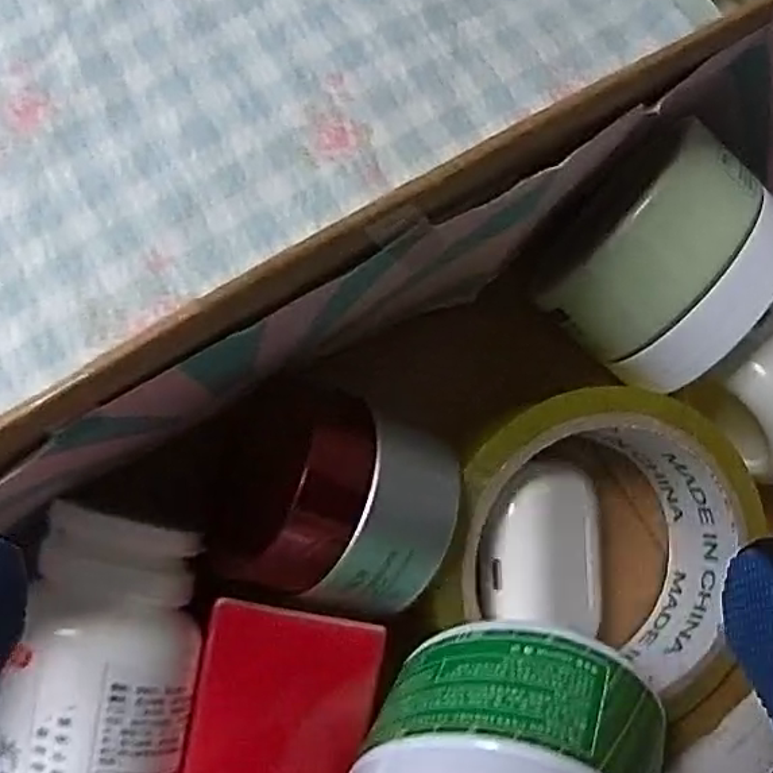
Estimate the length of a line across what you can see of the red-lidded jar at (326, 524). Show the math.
Real size ~ 5.2 cm
Edges: (314, 611), (345, 392)
Apparent size = sqrt((345 - 314)**2 + (611 - 392)**2) = 221 px
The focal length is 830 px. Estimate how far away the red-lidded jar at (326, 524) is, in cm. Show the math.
Distance from the camera = focal length * real size / apparent size = 830 * 5.2 / 221 = 19.5 cm
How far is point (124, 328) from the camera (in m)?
0.23
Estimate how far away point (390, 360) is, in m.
0.23
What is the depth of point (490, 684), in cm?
15.8
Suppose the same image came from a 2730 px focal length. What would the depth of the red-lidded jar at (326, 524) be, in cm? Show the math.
Distance from the camera = focal length * real size / apparent size = 2730 * 5.2 / 221 = 64.2 cm
